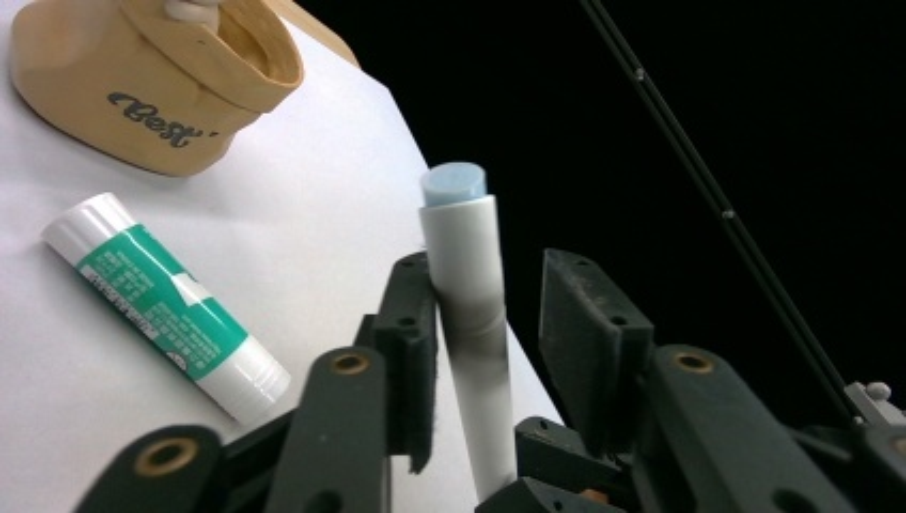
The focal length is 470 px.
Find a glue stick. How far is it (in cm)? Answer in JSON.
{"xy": [105, 242], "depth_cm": 15.5}
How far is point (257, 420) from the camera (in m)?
0.20
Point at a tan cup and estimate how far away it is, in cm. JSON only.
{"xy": [146, 84], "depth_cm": 17.3}
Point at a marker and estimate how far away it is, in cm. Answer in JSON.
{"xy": [458, 214], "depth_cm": 8.4}
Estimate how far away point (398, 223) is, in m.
0.42
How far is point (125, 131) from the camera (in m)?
0.18
